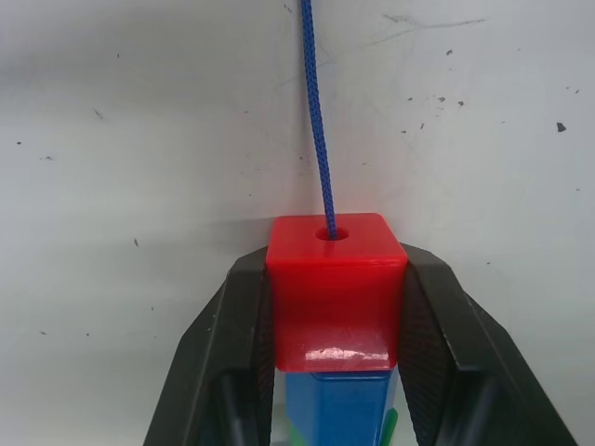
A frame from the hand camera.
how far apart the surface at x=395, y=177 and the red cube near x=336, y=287 1.3 in
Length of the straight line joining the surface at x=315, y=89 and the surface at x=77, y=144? 2.3 in
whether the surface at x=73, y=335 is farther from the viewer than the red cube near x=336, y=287 yes
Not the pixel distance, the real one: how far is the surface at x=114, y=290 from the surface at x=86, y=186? 1.3 in
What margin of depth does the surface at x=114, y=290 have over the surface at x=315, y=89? 0.9 in
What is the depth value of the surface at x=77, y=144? 3.4 in
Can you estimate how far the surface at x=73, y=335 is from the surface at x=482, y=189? 5.0 in
